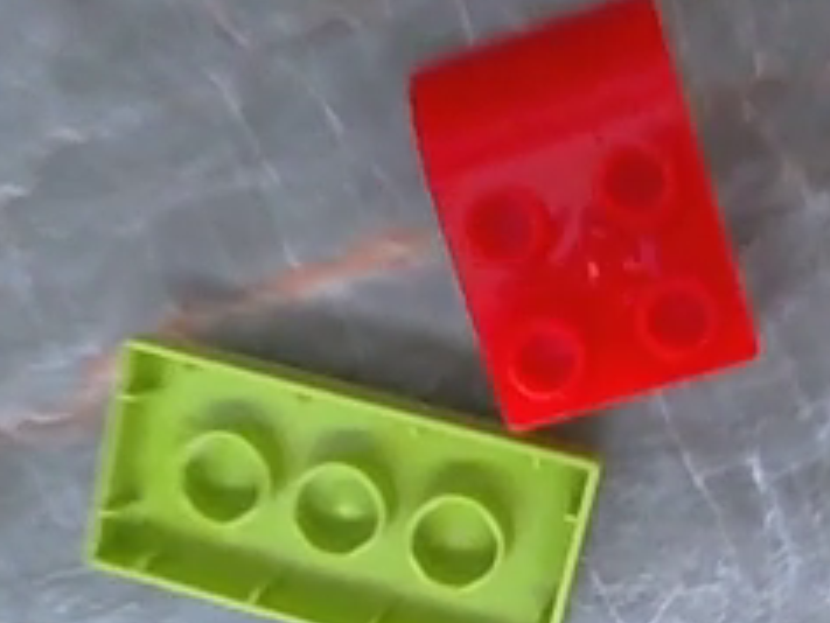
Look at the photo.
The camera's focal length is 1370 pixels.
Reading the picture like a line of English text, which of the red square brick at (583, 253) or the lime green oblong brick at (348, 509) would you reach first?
The lime green oblong brick.
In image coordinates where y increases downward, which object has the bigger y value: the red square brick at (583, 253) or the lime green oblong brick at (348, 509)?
The lime green oblong brick.
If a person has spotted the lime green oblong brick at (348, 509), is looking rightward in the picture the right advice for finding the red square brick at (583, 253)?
Yes.
